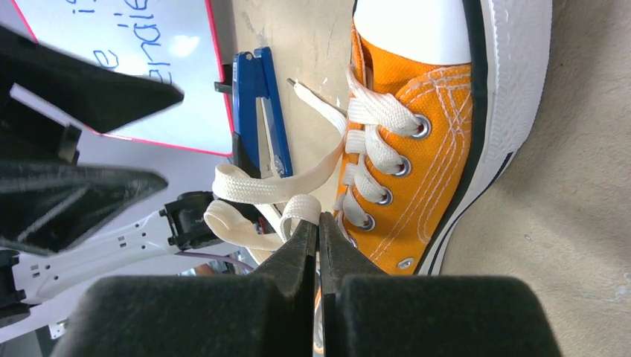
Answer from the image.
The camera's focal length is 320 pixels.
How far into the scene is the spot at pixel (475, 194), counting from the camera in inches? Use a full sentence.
The spot at pixel (475, 194) lies at roughly 5.2 inches from the camera.

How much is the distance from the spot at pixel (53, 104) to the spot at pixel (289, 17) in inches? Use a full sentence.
In the real scene, the spot at pixel (53, 104) and the spot at pixel (289, 17) are separated by 7.0 inches, point to point.

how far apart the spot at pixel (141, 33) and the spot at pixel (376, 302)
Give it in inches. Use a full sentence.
The spot at pixel (141, 33) and the spot at pixel (376, 302) sit about 20.1 inches from each other.

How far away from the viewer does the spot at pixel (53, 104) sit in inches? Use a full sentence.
From the lens, the spot at pixel (53, 104) is about 7.5 inches away.

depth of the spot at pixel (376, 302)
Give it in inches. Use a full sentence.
The distance between the camera and the spot at pixel (376, 302) comes out to 1.3 inches.

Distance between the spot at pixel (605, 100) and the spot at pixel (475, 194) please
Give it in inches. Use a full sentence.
The actual distance between the spot at pixel (605, 100) and the spot at pixel (475, 194) is close to 2.0 inches.

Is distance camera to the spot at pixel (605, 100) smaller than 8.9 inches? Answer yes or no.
yes

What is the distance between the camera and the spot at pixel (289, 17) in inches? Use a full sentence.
From the viewpoint of this photo, the spot at pixel (289, 17) is 10.4 inches away.

